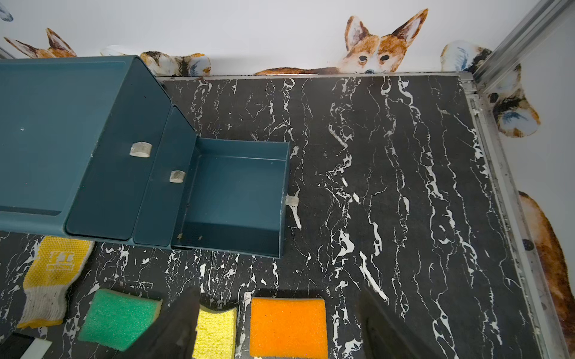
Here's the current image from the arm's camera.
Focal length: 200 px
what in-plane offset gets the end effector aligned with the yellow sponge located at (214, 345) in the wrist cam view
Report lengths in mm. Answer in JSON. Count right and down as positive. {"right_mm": -98, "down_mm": 251}
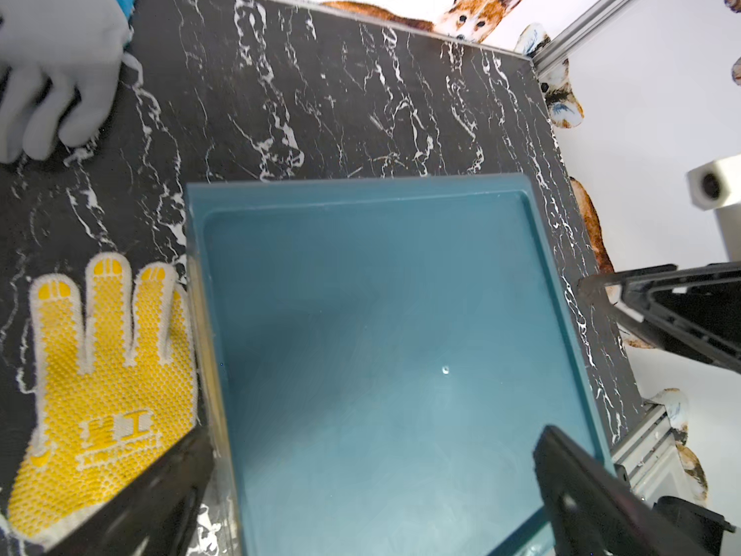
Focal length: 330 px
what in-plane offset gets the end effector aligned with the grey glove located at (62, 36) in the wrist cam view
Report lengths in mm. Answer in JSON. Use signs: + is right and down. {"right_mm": -268, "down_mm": -117}
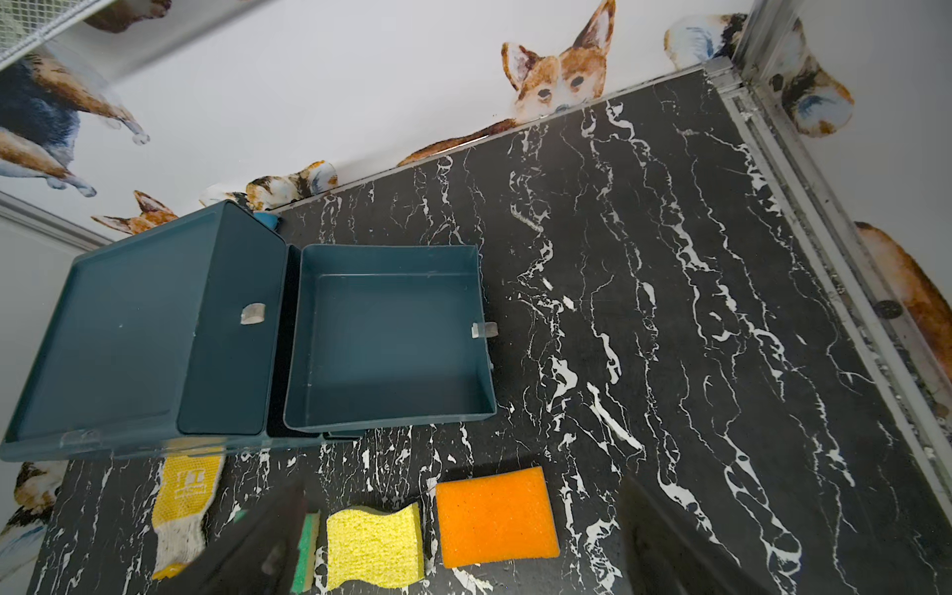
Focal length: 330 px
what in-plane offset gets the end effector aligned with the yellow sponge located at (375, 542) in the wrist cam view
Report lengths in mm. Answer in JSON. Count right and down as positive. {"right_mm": -95, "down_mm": 285}
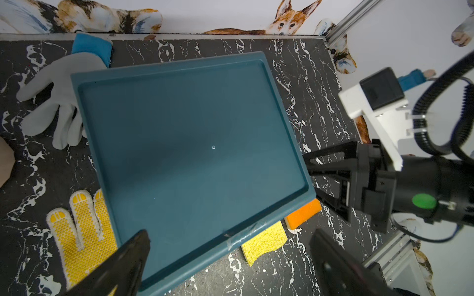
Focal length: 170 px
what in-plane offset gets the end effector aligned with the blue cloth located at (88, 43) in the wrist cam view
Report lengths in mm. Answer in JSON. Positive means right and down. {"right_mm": -286, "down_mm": -108}
